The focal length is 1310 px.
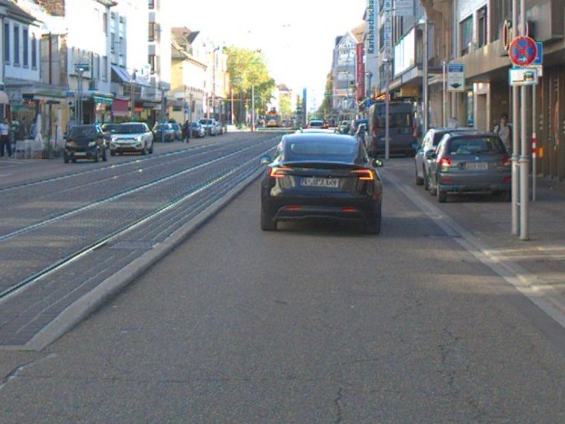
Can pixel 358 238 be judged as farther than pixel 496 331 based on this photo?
Yes

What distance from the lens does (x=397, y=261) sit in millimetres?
16202

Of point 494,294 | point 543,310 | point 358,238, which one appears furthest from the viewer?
point 358,238

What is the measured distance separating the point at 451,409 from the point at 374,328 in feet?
9.84

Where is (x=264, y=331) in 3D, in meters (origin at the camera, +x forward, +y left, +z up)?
(10.31, 0.14, -0.89)

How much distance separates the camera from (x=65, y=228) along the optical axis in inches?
778

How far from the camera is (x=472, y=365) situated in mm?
8954

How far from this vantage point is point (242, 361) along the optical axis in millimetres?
8773

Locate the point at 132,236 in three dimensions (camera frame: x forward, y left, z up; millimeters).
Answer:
(18130, 2081, -324)

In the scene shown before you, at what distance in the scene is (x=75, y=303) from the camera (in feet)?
36.3

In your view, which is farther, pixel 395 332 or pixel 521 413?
pixel 395 332

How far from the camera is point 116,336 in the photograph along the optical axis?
9694mm

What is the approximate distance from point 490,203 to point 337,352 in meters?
18.6

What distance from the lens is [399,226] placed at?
71.5ft

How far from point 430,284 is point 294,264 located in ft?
7.04

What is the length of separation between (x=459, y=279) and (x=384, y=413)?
7102 millimetres

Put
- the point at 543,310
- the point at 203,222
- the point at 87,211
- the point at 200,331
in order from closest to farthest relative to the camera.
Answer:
the point at 200,331
the point at 543,310
the point at 203,222
the point at 87,211

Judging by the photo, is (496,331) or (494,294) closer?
(496,331)

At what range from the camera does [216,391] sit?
25.7 ft

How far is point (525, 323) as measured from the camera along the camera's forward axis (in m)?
11.2

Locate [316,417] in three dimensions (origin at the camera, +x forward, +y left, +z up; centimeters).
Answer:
(718, -18, -105)

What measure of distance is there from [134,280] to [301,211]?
20.3 ft

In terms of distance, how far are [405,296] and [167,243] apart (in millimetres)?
4944
